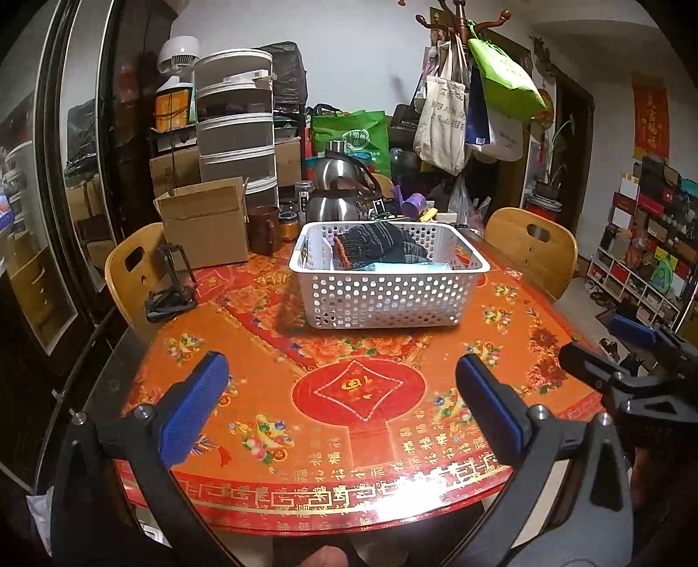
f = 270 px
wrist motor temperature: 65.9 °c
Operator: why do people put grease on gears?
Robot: grease cuts down friction and wear so the gears run smoothly and last longer.
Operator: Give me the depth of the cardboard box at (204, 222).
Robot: roughly 572mm
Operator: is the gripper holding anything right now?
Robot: no, nothing in its jaws
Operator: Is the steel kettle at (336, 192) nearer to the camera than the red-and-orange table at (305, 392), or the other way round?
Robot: the red-and-orange table
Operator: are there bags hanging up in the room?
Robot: yes, on the coat stand
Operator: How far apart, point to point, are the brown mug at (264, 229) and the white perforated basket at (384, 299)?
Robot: roughly 410mm
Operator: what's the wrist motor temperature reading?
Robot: the wrist motor is reading 65.9 °c.
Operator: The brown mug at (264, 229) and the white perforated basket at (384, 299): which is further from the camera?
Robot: the brown mug
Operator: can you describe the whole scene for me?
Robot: it's a cluttered room at home with a table under a bright, festive orange and red cover. a pale basket with dark cloth in it sits on the table, with a cardboard box, shiny metal kettle and stacked drawers further back. bags hang from a coat stand, and there are crowded shelves off to the right.
